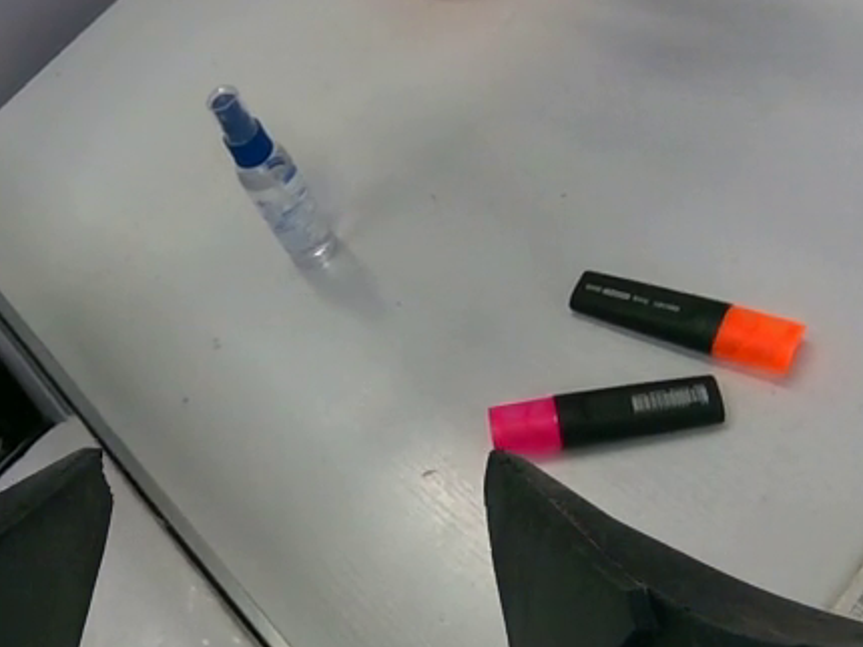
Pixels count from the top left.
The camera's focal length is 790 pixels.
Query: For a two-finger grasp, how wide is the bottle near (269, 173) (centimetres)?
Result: 3.0 centimeters
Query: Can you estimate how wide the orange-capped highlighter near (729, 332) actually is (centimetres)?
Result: 2.4 centimeters
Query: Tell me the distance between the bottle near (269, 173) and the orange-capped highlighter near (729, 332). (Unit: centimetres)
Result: 24.1 centimeters
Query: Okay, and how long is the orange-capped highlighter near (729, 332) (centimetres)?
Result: 10.3 centimeters
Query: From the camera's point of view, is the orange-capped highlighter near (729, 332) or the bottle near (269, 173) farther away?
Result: the bottle
